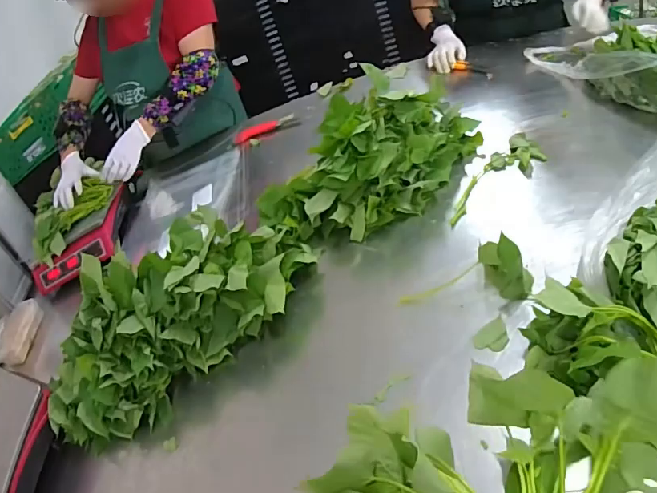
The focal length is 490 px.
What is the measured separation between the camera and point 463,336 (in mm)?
640

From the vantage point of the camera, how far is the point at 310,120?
126.2cm

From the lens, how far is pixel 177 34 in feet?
3.971

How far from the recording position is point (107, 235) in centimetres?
116.6

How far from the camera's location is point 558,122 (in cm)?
106.0

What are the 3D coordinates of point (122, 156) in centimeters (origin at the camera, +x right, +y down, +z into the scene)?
(-54.7, -23.6, 117.2)

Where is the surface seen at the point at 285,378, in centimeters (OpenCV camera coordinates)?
(-7.6, 20.1, 76.7)

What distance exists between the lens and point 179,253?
0.765 metres

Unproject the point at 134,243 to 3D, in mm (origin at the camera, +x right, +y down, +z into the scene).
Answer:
(-528, -28, 1246)

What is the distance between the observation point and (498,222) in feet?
12.776

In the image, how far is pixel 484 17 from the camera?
4.092 feet

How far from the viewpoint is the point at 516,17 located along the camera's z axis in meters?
1.239

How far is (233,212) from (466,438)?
0.728 m
